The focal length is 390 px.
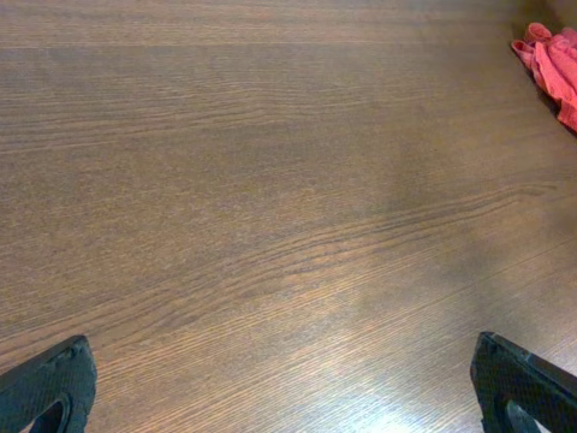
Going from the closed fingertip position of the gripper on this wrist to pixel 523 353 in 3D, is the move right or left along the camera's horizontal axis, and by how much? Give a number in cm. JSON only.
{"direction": "right", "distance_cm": 5.0}

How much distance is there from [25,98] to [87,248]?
0.142 metres

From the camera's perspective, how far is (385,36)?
56.1cm

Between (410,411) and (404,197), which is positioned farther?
(404,197)

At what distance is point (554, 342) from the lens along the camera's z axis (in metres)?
0.457

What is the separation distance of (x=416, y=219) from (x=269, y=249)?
18.6 cm

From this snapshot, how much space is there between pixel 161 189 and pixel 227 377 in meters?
0.165

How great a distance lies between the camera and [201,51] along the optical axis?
41.6cm

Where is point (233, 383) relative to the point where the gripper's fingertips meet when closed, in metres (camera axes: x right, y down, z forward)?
(-0.041, 0.095, 0.205)

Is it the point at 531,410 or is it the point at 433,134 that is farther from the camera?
the point at 433,134

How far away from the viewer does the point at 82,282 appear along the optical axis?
286mm

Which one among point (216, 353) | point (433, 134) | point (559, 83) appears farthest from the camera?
point (559, 83)

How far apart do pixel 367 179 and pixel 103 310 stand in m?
0.293

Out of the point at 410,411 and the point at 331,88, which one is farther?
the point at 331,88

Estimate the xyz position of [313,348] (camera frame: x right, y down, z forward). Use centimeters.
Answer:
(2.1, 11.4, 33.7)

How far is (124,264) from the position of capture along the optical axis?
0.302 meters

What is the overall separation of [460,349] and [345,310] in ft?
0.450

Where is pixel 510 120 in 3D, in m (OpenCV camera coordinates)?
(0.345, -0.149, 0.607)

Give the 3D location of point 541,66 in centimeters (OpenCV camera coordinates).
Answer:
(44.0, -26.0, 67.6)

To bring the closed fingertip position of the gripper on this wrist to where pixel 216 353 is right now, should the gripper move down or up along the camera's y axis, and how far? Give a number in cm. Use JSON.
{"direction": "down", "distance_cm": 7.3}

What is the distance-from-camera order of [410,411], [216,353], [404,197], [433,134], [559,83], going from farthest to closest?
[559,83] → [433,134] → [404,197] → [410,411] → [216,353]

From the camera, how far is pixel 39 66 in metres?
0.338

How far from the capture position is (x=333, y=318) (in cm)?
35.5

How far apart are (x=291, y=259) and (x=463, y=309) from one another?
20.4 cm

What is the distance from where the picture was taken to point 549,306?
0.477 meters

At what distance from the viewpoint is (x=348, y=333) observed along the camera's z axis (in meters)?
0.355

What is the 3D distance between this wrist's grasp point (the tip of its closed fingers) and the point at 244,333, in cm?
23.4
